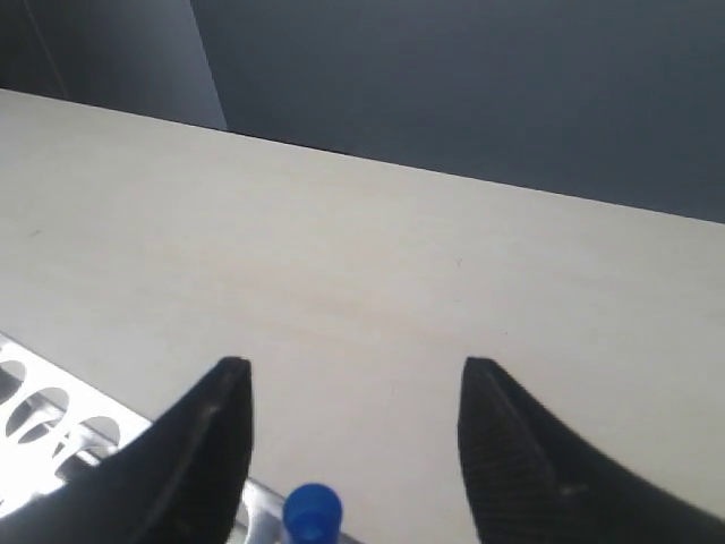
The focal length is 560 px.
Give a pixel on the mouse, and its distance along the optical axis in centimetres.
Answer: not visible
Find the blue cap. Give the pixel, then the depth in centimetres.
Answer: (313, 509), 11cm
